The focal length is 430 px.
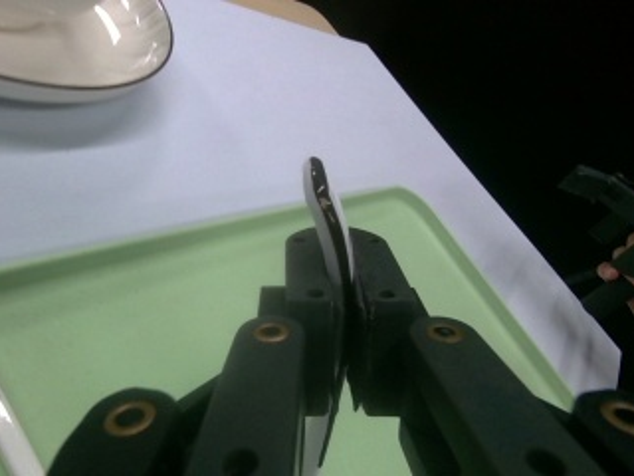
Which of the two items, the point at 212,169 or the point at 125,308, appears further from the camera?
the point at 212,169

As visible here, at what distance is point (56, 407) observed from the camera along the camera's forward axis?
0.131 metres

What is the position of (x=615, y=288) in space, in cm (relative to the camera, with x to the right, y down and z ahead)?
(27.1, 4.6, 40.5)

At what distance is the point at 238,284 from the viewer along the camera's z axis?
207 mm

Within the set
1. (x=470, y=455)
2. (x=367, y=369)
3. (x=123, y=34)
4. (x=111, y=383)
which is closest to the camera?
(x=470, y=455)

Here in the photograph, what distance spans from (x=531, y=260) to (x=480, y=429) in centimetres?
51.2

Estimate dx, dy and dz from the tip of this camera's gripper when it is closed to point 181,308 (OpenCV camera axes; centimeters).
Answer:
(-6.1, 2.2, 6.6)

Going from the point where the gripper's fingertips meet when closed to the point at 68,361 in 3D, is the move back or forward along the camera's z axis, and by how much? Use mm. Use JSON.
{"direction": "forward", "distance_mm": 27}

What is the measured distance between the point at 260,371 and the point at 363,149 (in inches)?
14.03

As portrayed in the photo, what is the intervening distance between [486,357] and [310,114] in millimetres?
334

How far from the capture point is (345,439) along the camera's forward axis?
198mm

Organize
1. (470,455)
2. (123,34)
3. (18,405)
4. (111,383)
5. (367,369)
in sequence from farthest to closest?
(123,34), (111,383), (18,405), (367,369), (470,455)

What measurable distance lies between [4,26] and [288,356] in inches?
8.96

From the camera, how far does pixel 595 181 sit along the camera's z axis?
1.255 feet

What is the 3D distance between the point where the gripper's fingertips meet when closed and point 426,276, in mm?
233

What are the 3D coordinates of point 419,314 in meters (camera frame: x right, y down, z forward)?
(0.018, 0.014, 0.078)

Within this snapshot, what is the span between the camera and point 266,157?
0.294 m

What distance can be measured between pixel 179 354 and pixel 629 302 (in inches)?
16.89

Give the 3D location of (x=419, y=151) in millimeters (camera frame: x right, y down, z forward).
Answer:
(113, -96, 488)

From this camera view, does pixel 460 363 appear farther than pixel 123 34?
No

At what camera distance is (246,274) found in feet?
0.703

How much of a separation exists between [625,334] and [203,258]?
527 millimetres

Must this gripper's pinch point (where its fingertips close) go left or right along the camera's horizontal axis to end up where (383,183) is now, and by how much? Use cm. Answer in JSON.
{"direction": "right", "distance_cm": 5.5}

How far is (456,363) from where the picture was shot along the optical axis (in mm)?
64

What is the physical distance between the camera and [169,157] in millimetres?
234

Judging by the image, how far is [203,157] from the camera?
252 millimetres

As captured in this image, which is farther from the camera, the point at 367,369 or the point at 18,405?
the point at 18,405
